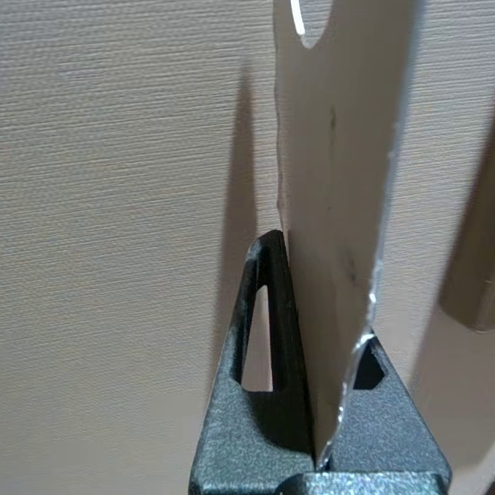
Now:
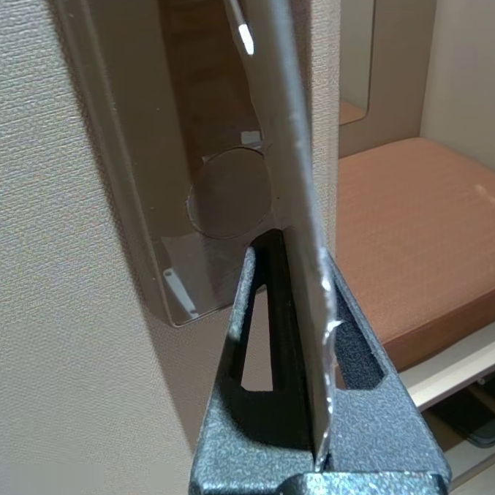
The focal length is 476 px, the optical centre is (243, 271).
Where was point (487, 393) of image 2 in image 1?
out of view
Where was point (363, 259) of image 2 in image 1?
out of view
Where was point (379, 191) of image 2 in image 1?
out of view
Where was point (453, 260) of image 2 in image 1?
out of view
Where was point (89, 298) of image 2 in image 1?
[392, 277]
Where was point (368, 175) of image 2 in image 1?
out of view
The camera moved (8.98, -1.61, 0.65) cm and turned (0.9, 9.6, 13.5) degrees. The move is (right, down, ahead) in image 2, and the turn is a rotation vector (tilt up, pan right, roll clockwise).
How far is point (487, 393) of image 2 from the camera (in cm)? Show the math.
Same point in image 1: out of view, so can't triangulate
Depth ~ 103.6 cm
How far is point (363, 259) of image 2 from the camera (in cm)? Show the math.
Same point in image 1: out of view, so can't triangulate
Depth ~ 73.9 cm
